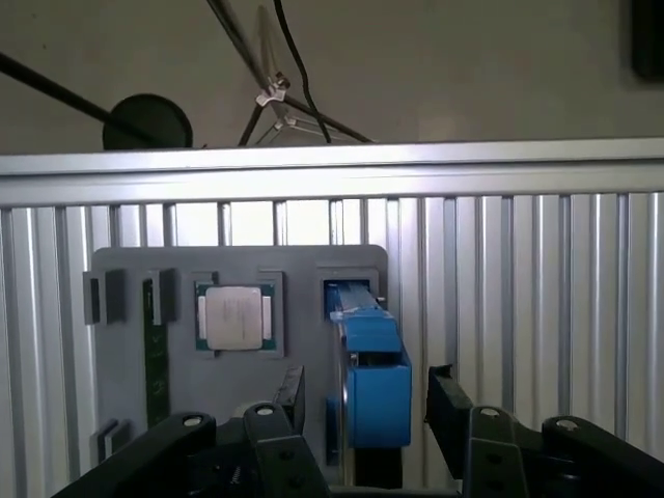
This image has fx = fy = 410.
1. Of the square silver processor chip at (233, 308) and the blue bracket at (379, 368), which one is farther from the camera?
The square silver processor chip is the more distant one.
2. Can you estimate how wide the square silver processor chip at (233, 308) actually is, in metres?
I'd put it at 0.038 m.
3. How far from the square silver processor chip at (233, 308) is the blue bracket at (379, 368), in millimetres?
roughly 159 mm
